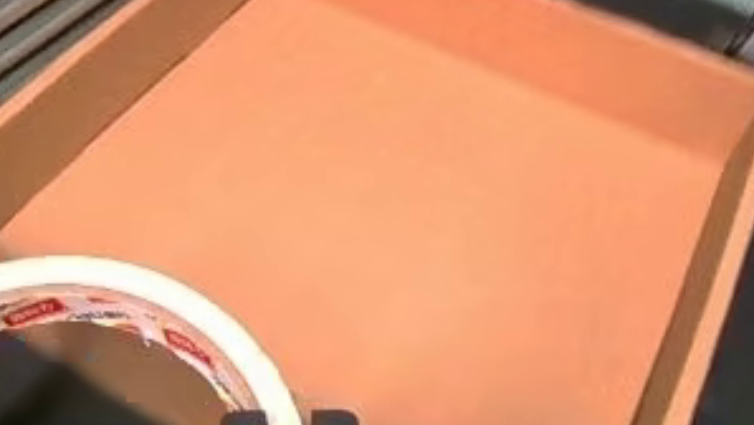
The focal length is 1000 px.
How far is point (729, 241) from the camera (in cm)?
26.9
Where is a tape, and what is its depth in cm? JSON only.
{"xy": [3, 297], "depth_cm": 18.6}
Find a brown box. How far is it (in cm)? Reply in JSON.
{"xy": [469, 193], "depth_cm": 33.1}
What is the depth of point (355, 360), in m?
0.281
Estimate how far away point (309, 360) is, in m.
0.280
